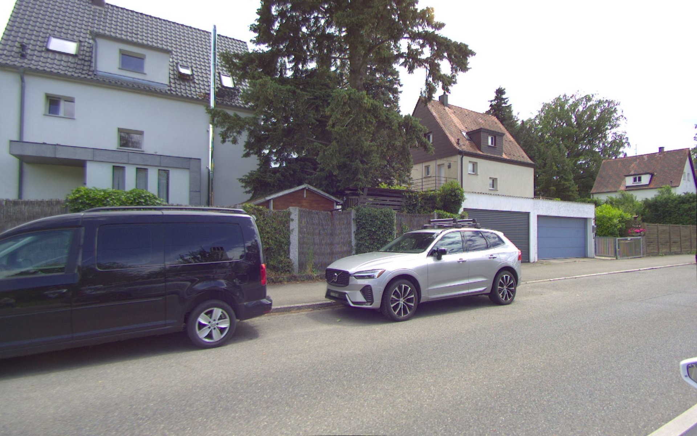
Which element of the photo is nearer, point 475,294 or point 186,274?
point 186,274

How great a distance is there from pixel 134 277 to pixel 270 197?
25.0 feet

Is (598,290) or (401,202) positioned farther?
(401,202)

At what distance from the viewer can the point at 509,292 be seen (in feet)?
25.3

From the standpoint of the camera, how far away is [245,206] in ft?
31.2

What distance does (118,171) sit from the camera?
13.2 meters

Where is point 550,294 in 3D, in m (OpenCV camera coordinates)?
(4.86, 1.72, 8.73)

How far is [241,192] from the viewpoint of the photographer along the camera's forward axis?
1717cm

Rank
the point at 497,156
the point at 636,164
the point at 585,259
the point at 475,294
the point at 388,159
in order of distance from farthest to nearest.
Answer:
the point at 636,164 > the point at 497,156 > the point at 388,159 > the point at 585,259 > the point at 475,294

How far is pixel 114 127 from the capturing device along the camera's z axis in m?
14.7

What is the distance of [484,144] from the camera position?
88.9ft

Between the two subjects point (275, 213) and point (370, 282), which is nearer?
point (370, 282)

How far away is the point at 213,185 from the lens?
16543 millimetres

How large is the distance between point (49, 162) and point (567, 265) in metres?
20.8

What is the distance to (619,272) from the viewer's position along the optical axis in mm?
13334

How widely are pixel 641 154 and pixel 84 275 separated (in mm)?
62552

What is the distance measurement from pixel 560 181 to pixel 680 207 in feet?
37.9

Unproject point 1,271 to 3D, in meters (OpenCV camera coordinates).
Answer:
(-3.77, 0.53, 3.85)

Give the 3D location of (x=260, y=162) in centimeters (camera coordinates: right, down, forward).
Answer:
(-378, -233, 1484)

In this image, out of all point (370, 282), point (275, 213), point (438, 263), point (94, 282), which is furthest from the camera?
point (275, 213)

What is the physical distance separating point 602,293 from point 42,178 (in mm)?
18484

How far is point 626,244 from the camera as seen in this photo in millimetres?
20668

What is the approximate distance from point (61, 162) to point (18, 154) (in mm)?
1245
